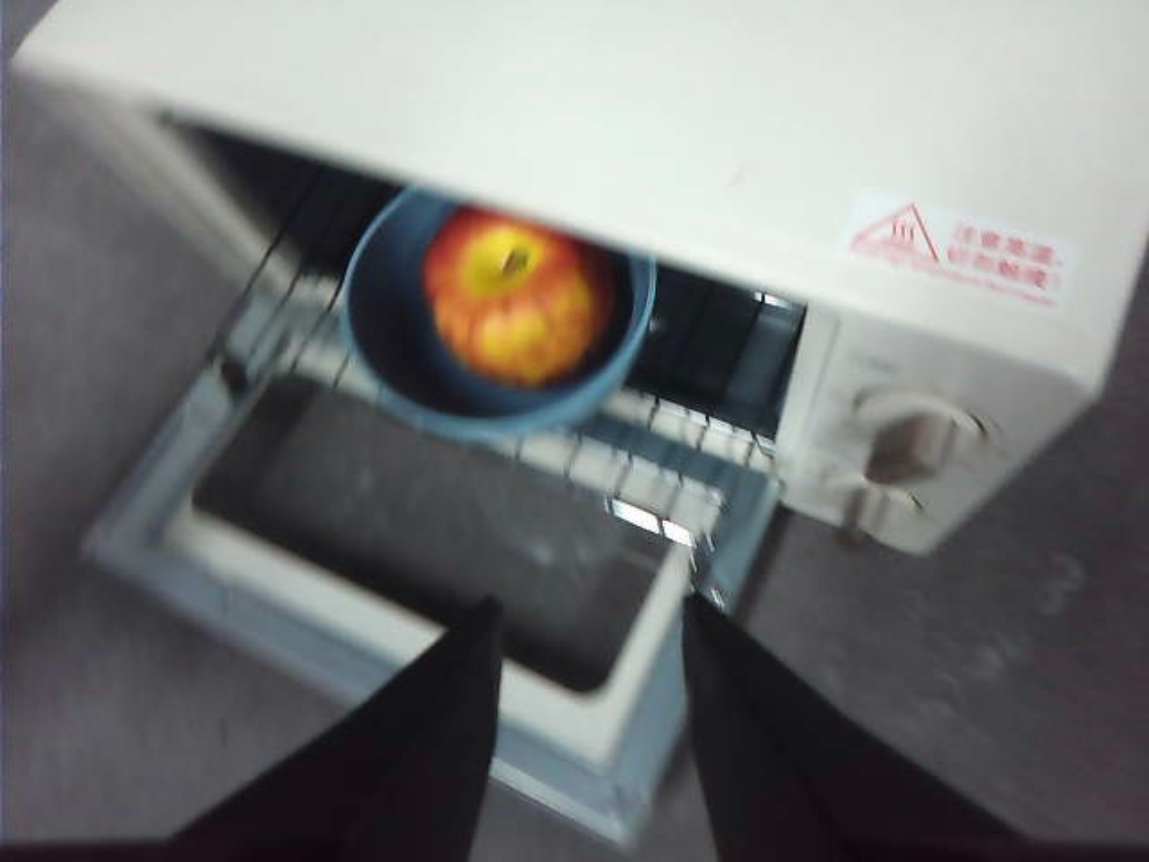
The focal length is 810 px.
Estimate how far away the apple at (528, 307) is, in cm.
29.7
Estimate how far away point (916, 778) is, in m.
0.074
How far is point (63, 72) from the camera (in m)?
0.271
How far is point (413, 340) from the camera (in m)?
0.322
